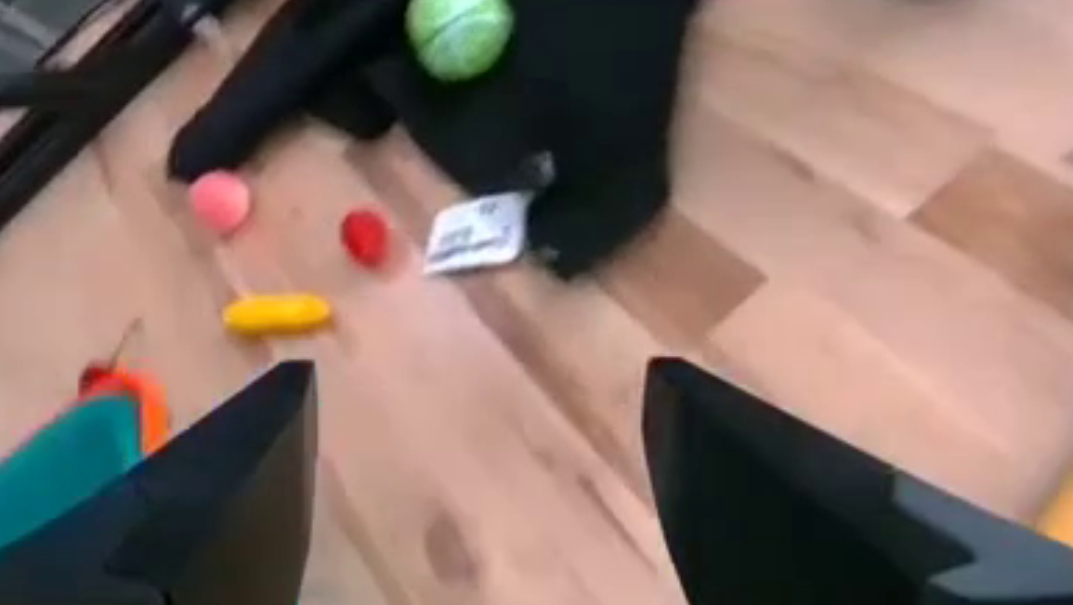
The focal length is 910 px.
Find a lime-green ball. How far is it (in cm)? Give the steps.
Location: (461, 26)
Opposite edges: (405, 25), (514, 25)
Span in the image = 514 − 405 = 109 px
True span ≈ 5.4 cm
Depth = focal length × true span ÷ span in the image = 910 × 5.4 ÷ 109 = 45.1 cm
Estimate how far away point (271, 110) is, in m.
0.521
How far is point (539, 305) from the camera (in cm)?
37.3
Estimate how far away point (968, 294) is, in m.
0.286
